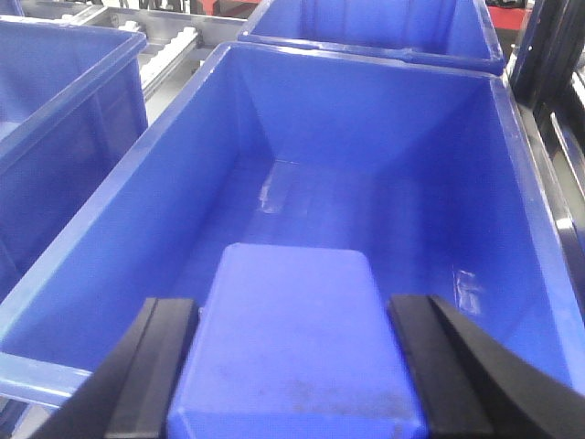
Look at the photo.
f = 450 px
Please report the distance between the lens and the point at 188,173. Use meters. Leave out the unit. 0.50
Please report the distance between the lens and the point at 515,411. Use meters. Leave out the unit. 0.07
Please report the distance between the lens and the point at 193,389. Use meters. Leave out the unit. 0.07
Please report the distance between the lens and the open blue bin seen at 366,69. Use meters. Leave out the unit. 0.57
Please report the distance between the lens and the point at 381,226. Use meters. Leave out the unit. 0.58
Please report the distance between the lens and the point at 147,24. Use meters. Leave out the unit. 1.12
